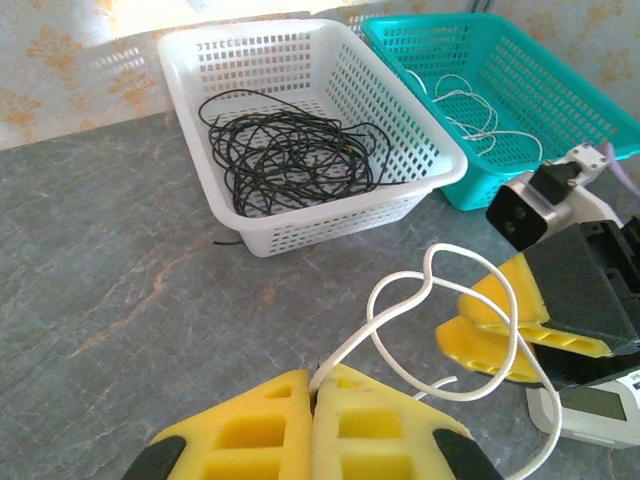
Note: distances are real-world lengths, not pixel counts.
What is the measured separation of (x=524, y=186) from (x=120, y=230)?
0.396 metres

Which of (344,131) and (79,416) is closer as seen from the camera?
(79,416)

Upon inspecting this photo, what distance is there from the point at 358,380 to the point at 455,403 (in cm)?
32.2

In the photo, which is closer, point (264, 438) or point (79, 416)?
point (264, 438)

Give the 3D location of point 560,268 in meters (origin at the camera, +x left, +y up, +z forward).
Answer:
(-0.111, -0.012, 0.177)

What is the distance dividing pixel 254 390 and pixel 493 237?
0.468m

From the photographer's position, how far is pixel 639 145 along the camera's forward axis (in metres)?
0.451

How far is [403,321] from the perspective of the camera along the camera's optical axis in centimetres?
40.2

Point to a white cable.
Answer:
[369, 333]

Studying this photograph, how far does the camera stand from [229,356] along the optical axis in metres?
0.362

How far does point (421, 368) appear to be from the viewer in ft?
1.224

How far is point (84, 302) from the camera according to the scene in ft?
1.243

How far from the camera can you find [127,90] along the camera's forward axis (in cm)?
54.0

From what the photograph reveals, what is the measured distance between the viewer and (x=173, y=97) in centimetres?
41.9

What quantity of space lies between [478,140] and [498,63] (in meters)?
0.159

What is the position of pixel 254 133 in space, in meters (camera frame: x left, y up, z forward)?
(0.080, 0.141, 0.517)

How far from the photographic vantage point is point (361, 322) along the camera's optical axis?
39.7 cm
